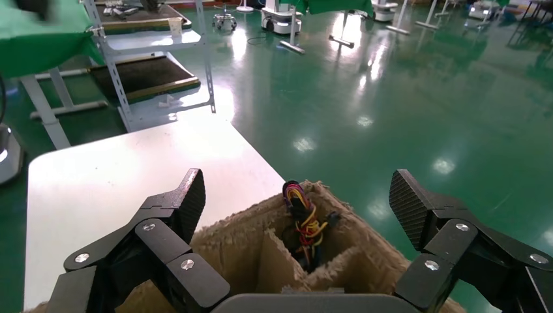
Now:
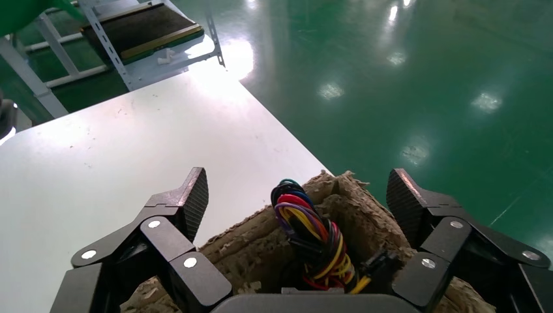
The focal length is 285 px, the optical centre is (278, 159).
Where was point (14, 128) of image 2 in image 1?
[5, 150]
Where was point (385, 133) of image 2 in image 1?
[350, 183]
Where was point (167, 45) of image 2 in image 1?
[167, 91]
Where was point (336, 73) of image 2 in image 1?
[310, 129]
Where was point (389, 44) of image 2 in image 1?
[358, 109]
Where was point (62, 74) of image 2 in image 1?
[57, 105]
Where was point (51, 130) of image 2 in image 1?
[76, 154]
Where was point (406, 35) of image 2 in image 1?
[371, 103]
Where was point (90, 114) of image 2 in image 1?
[111, 143]
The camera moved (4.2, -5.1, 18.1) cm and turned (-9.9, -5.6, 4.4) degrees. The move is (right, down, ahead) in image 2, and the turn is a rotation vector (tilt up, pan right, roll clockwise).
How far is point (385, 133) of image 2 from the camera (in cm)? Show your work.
In image 1: (350, 183)
Lens distortion: small
Corrected for the turn = (350, 183) rotated by (9.9, 5.6, -4.4) degrees = (380, 127)
Parallax in y = 127 − 133 = -6 px, too small to triangulate
Depth by eye ≈ 156.1 cm
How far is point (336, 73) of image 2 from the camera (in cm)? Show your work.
In image 1: (310, 129)
Lens distortion: small
Corrected for the turn = (310, 129) rotated by (9.9, 5.6, -4.4) degrees = (336, 73)
Parallax in x = 336 − 336 = 0 px, too small to triangulate
Depth by eye ≈ 197.5 cm
